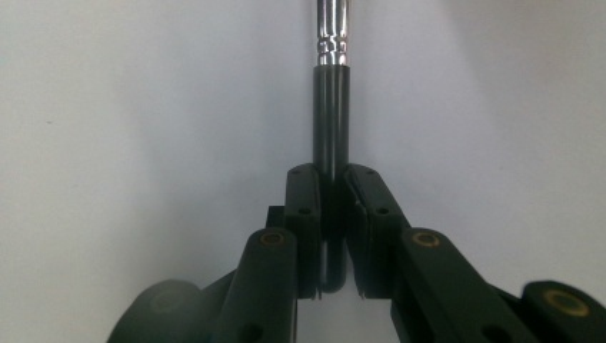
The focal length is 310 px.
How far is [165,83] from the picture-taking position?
4.58 inches

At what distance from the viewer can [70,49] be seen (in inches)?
4.67

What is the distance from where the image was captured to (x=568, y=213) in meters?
0.108

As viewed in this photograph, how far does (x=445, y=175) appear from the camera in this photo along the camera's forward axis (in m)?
0.110

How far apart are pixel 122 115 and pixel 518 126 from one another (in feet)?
0.475

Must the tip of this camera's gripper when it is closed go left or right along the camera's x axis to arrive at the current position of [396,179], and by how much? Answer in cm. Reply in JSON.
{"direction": "right", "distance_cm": 2.5}

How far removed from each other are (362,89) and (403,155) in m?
0.028

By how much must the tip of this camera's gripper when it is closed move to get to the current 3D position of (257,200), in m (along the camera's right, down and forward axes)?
(-0.025, 0.005, 0.003)

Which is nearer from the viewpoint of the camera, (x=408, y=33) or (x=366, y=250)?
(x=366, y=250)

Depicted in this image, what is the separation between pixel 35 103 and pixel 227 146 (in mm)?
79

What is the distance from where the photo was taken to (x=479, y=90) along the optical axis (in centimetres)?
10.8

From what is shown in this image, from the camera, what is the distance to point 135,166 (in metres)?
0.118

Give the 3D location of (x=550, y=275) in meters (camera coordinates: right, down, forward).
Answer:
(0.088, 0.037, 0.109)

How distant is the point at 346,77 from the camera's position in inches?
3.39

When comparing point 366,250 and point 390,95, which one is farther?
point 390,95

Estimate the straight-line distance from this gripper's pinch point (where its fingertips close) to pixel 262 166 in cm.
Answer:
2.5

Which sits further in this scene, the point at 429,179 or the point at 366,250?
the point at 429,179

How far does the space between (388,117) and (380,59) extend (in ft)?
0.069

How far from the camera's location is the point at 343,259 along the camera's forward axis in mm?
94

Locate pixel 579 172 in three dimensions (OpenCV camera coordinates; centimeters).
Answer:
(9.6, 0.1, 10.7)

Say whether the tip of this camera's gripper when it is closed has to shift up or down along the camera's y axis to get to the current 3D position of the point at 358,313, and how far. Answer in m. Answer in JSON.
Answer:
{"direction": "down", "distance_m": 0.046}

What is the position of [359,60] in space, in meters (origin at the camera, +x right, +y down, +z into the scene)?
(0.020, -0.039, 0.111)

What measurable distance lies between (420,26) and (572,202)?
8.1 centimetres

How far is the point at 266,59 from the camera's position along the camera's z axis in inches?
4.46

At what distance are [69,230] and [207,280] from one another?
0.059 meters
